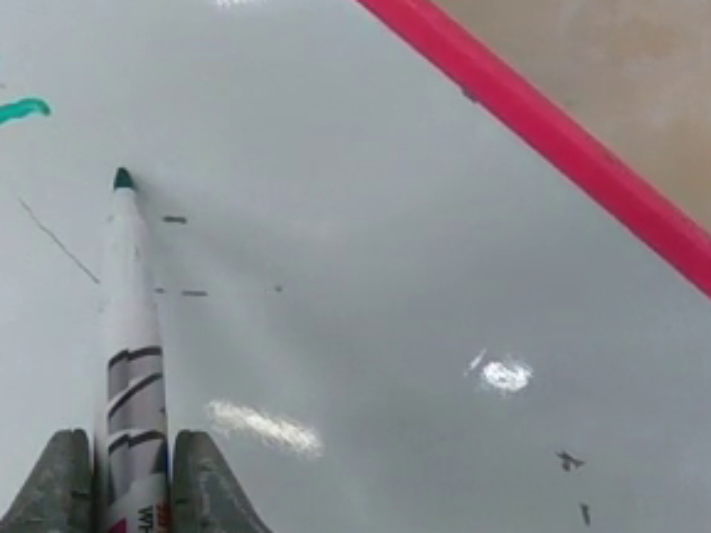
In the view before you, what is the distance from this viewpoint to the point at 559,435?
0.563 ft

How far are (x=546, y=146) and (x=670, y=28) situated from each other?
268 mm

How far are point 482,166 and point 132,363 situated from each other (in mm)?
59

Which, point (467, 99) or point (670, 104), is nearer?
point (467, 99)

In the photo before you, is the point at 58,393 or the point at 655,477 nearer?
the point at 655,477

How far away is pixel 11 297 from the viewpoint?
193 millimetres

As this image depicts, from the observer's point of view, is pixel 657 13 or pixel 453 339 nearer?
pixel 453 339

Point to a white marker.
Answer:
[132,349]

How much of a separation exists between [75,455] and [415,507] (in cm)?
7.7

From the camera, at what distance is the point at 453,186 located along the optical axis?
0.162m

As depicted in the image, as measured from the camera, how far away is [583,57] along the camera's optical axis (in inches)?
15.62

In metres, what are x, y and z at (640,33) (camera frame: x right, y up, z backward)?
(0.098, 0.082, -0.401)

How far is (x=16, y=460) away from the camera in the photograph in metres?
0.205

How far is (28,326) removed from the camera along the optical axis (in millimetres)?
194

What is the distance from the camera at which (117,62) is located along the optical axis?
0.170 m

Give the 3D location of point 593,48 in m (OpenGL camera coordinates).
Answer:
(0.081, 0.077, -0.398)

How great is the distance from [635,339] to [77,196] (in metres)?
0.093

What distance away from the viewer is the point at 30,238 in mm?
188
